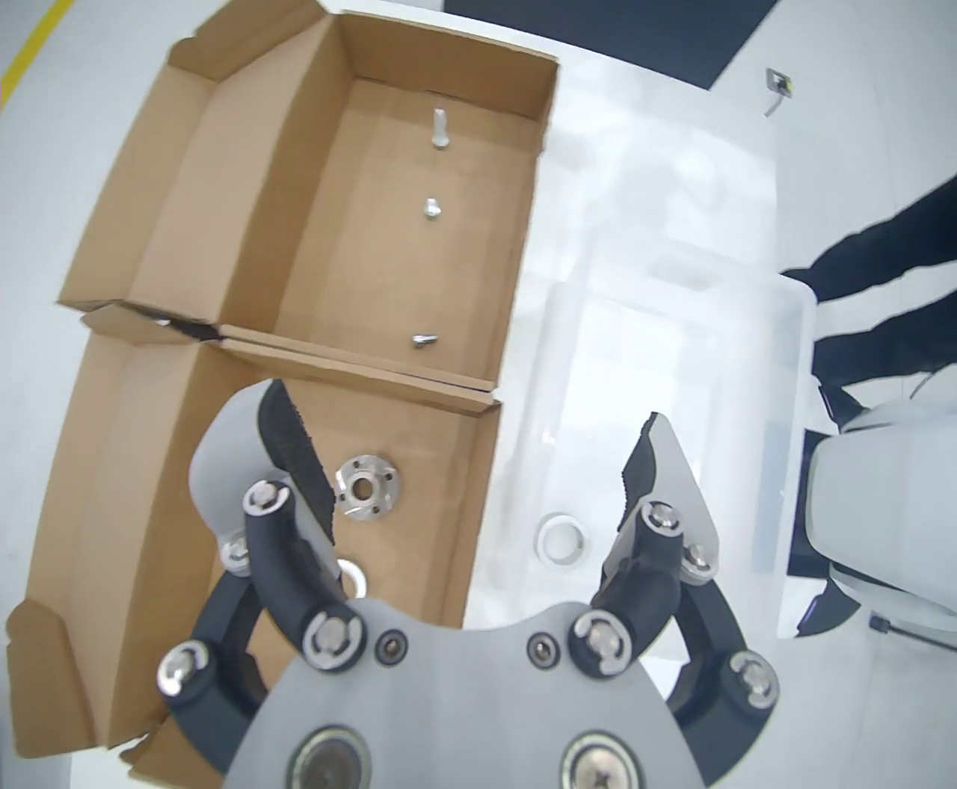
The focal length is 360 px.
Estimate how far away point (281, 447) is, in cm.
8.9
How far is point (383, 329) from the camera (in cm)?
33.3
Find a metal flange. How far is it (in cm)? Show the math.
Location: (368, 487)
Endpoints: (365, 454), (370, 519)
Apparent size = √((370 − 365)² + (519 − 454)²) = 65 px
Actual size ≈ 5.6 cm
Distance from the camera = focal length × actual size ÷ apparent size = 360 × 5.6 ÷ 65 = 31.0 cm
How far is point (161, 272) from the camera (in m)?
0.319
